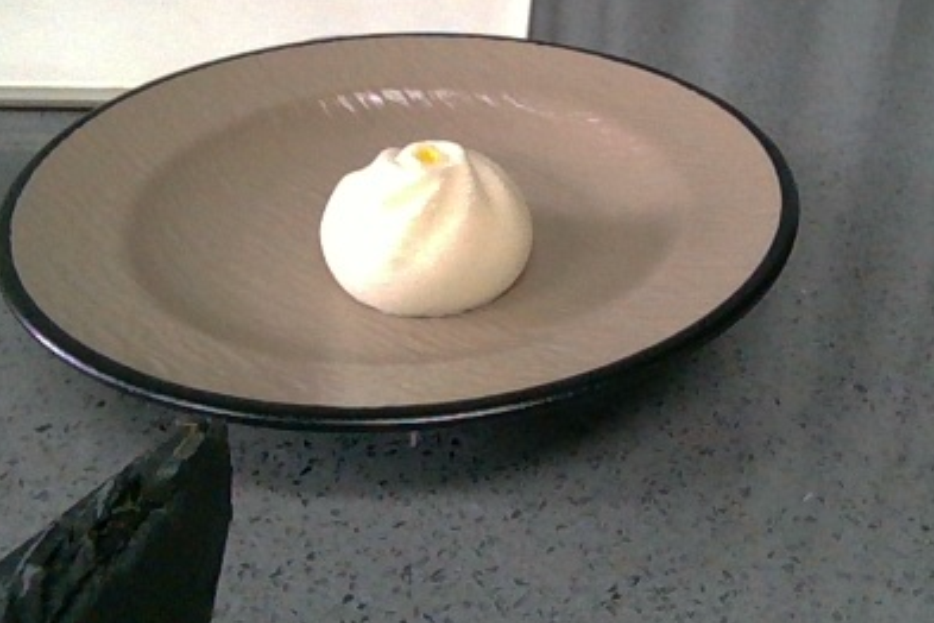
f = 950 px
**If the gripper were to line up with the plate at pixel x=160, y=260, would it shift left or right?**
left

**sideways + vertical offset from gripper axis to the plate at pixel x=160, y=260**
left 11.2 cm / down 7.4 cm

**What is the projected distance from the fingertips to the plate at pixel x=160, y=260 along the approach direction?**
15.7 cm

